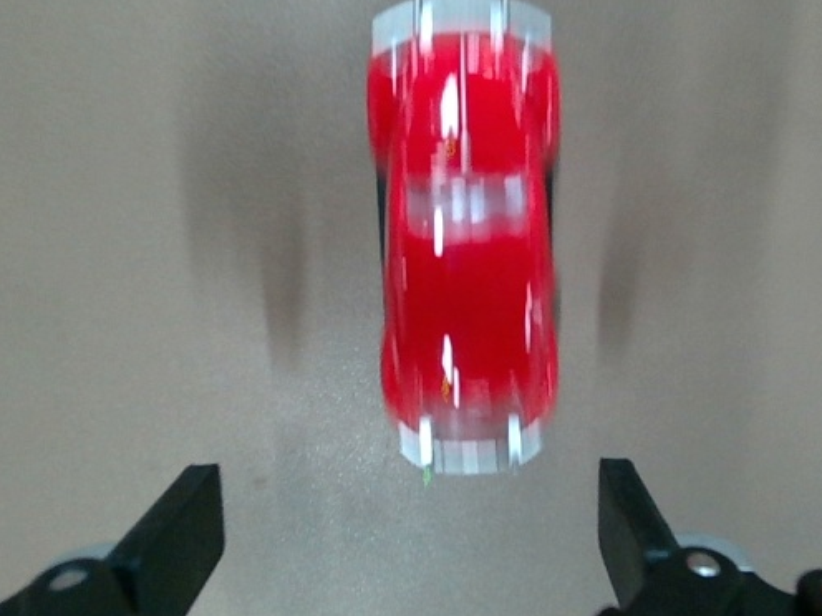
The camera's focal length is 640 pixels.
1. Please say if the toy seen at (x=461, y=68) is on the left or right of the tool. Answer in JSON.
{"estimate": "right"}
2. gripper cam: up or down to line up with the toy seen at (x=461, y=68)? Answer in JSON.
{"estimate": "up"}
3. From this vantage point, how far off is the toy seen at (x=461, y=68)? Measure in cm. Round it. Answer in JSON.
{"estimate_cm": 12}
